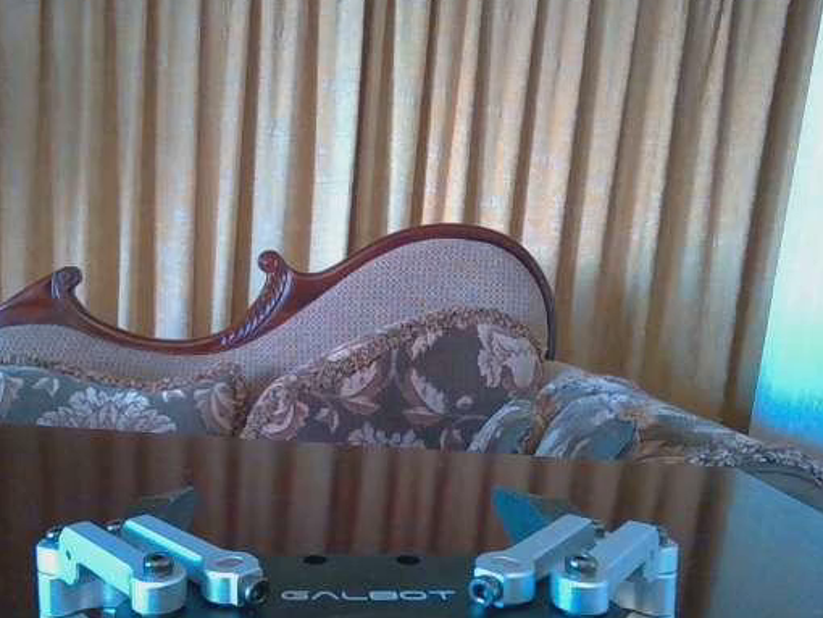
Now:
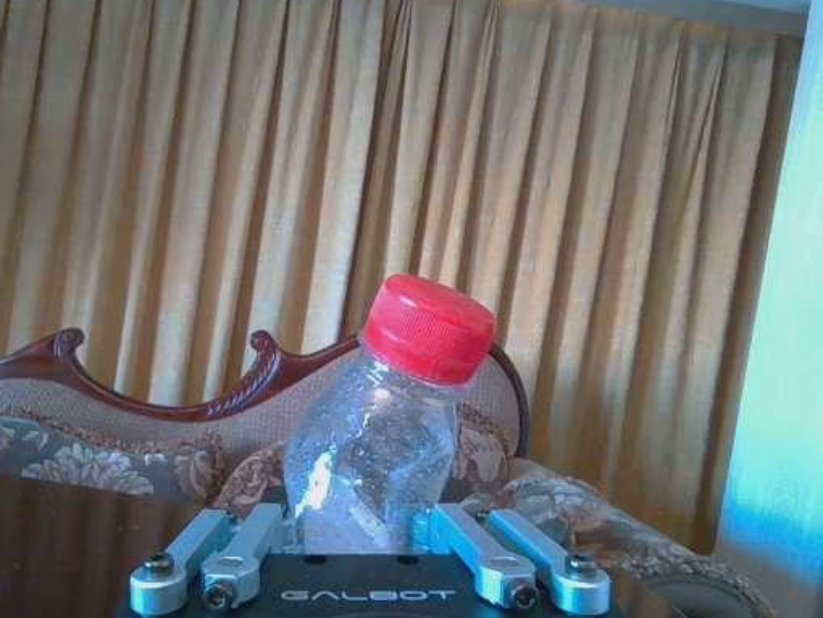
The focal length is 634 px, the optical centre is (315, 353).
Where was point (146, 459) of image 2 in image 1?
[163, 396]
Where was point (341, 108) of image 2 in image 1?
out of view
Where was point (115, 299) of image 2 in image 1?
[108, 233]
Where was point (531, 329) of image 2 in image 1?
[548, 226]
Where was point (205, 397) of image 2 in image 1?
[215, 326]
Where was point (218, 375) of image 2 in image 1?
[225, 302]
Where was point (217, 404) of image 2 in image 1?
[230, 332]
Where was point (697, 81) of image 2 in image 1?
out of view
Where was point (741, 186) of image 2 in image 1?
[769, 48]
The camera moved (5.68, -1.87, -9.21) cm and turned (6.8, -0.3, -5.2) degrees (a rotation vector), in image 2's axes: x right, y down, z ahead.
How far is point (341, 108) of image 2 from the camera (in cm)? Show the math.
Same point in image 1: out of view, so can't triangulate
Depth by eye ≈ 235.4 cm
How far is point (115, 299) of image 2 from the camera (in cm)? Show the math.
Same point in image 1: (108, 233)
Lens distortion: small
Corrected for the turn = (108, 233) rotated by (-6.8, 0.3, 5.2) degrees = (123, 292)
Shift in x = 123 − 115 = 8 px, too small to triangulate
Depth by eye ≈ 239.2 cm
